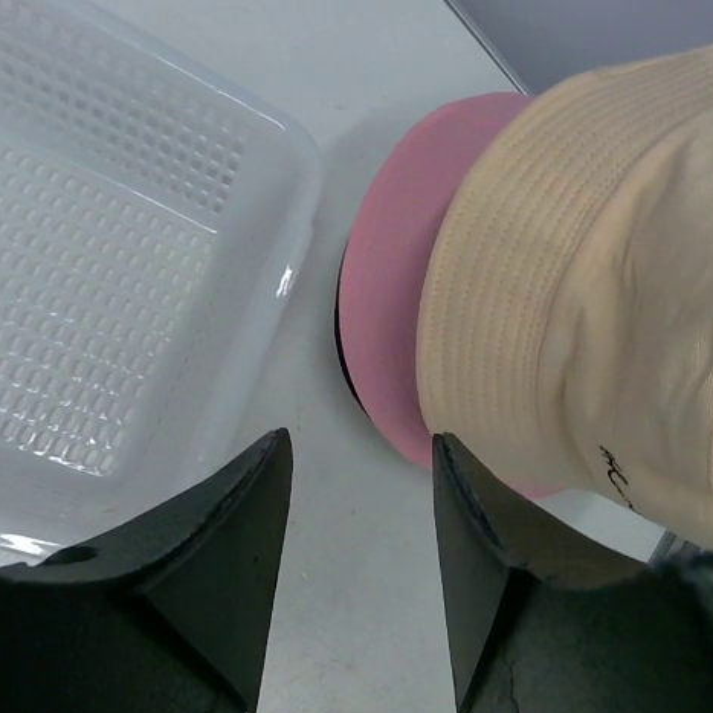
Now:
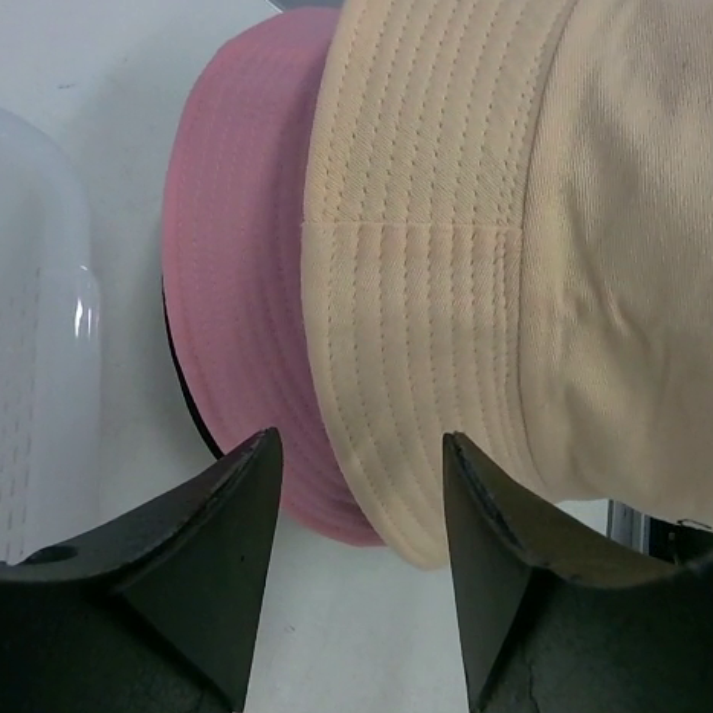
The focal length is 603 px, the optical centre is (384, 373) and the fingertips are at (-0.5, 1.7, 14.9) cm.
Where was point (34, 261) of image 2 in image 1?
[282, 210]
